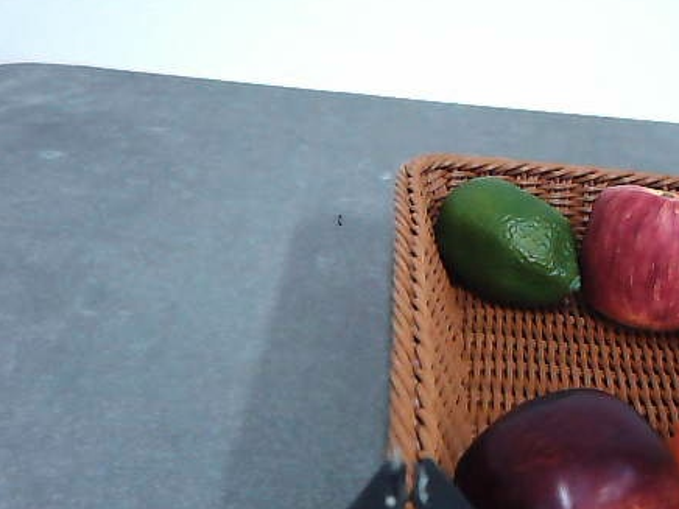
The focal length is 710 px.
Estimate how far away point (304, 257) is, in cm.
42.2
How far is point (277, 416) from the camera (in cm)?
30.5
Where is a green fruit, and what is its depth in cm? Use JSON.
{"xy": [505, 242], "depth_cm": 34.9}
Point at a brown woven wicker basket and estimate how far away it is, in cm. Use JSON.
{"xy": [469, 358], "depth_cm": 33.3}
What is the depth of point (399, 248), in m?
0.31
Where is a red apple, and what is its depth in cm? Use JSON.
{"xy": [656, 246], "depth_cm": 32.8}
